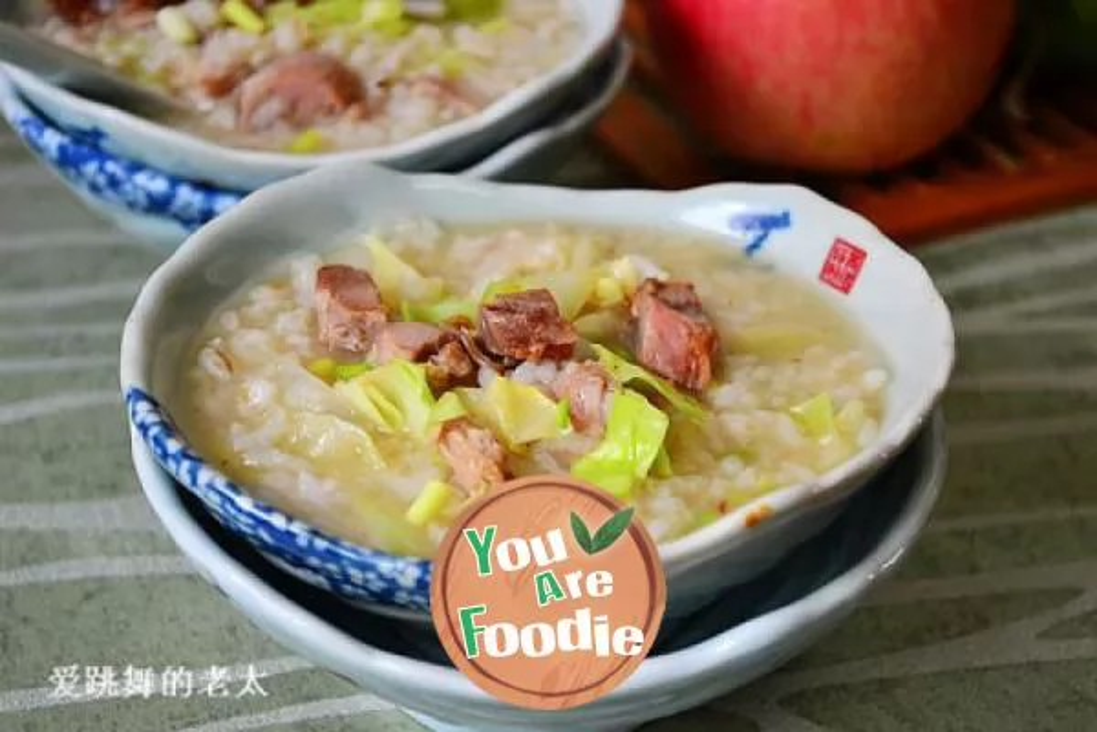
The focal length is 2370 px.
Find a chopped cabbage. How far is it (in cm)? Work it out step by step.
Pixel: (626, 445)
Opposite edges: (600, 487), (648, 401)
Size in the image = √((648 − 600)² + (487 − 401)²) = 98 px
Actual size ≈ 1.7 cm
Distance from the camera = focal length × actual size / size in the image = 2370 × 1.7 / 98 = 41.1 cm
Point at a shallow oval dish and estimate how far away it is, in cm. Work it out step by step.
Pixel: (465, 200)
Opposite edges: (128, 346), (947, 346)
Size in the image = 947 − 128 = 819 px
Actual size ≈ 15.5 cm
Distance from the camera = focal length × actual size / size in the image = 2370 × 15.5 / 819 = 44.9 cm
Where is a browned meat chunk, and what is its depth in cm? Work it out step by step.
Pixel: (298, 92)
Opposite edges: (240, 103), (361, 81)
Size in the image = √((361 − 240)² + (103 − 81)²) = 123 px
Actual size ≈ 2.7 cm
Distance from the camera = focal length × actual size / size in the image = 2370 × 2.7 / 123 = 52.0 cm
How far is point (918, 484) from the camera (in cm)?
42.1
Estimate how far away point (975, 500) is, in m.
0.49
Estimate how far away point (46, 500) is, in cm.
48.9
